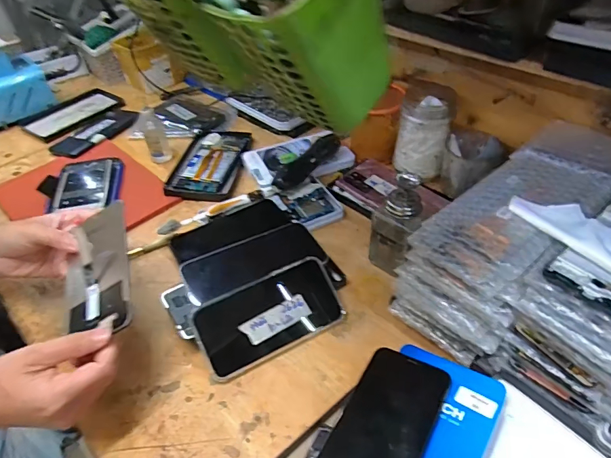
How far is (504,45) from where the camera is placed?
0.444 m

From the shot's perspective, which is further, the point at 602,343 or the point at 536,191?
the point at 536,191

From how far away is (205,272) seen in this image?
48.5 cm

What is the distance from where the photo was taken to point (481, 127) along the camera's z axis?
581 mm

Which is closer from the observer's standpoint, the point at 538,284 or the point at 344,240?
the point at 538,284

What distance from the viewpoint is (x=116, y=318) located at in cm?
37.0

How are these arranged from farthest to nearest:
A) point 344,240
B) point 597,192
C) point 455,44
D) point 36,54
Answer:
point 36,54
point 344,240
point 455,44
point 597,192

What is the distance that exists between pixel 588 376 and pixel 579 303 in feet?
0.196

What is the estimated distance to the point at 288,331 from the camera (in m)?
0.447

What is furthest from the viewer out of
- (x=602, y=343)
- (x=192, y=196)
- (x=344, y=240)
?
(x=192, y=196)

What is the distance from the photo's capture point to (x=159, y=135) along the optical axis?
66.8cm

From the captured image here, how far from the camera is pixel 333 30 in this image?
0.700 ft

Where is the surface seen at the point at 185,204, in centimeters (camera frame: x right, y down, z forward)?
(-17.2, -3.5, 61.3)

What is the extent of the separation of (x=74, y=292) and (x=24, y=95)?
57.2cm

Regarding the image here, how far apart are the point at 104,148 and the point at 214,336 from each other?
45.5 centimetres

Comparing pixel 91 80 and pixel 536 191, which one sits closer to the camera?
pixel 536 191

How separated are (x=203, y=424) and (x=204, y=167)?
38.2cm

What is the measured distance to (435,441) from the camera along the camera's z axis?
32.7cm

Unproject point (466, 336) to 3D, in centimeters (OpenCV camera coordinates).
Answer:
(14.5, 9.6, 38.4)

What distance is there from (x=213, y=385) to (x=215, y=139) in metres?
0.423

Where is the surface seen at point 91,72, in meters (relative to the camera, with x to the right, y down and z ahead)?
(-0.472, -0.346, 0.944)

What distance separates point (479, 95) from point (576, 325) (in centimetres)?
34.0

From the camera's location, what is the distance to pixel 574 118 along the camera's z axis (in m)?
0.486
